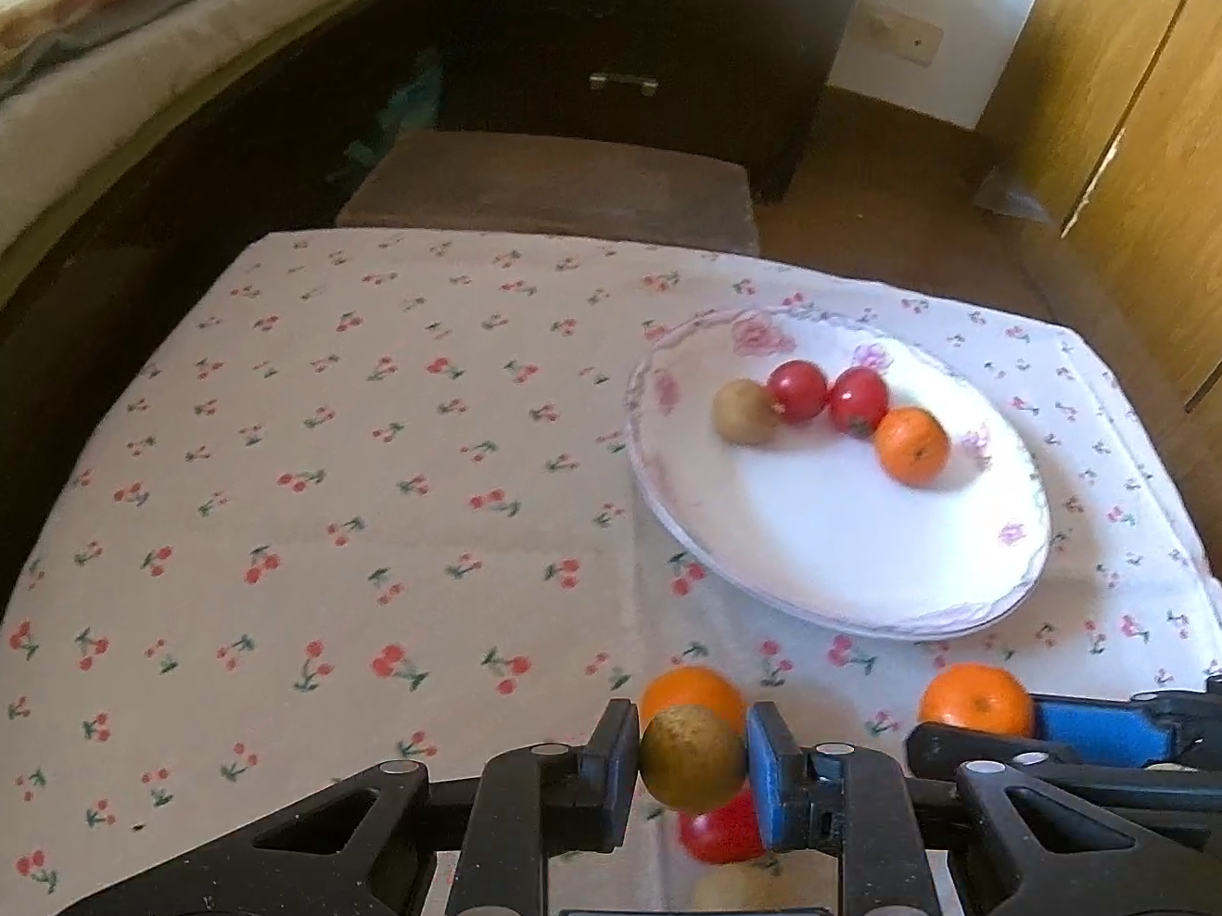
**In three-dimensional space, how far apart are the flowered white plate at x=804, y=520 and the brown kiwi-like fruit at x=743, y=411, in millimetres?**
roughly 52 millimetres

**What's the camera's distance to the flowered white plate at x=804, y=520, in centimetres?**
roughly 28.2 centimetres

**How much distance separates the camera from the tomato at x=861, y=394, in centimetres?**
roughly 30.0 centimetres

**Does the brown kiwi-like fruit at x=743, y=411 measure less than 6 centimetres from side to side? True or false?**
true

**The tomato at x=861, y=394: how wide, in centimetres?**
roughly 2.7 centimetres

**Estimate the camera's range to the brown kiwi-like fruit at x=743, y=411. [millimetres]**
roughly 284 millimetres

